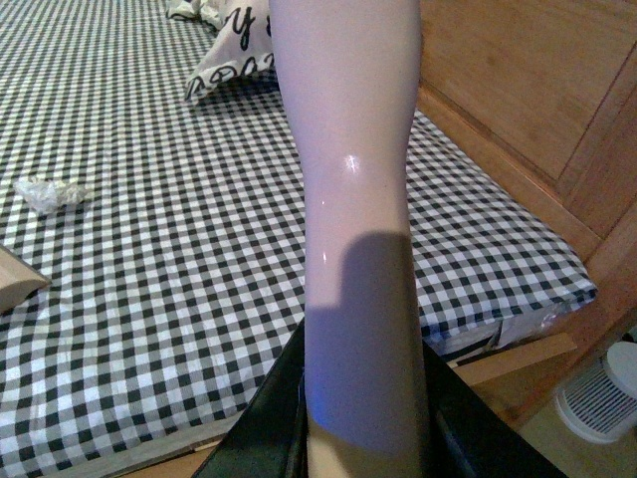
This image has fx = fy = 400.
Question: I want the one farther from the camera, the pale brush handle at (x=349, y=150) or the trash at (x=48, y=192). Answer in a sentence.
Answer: As for the pale brush handle at (x=349, y=150) and the trash at (x=48, y=192), the farther away is the trash.

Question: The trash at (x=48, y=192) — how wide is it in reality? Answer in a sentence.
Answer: The physical width of the trash at (x=48, y=192) comes out to 3.8 cm.

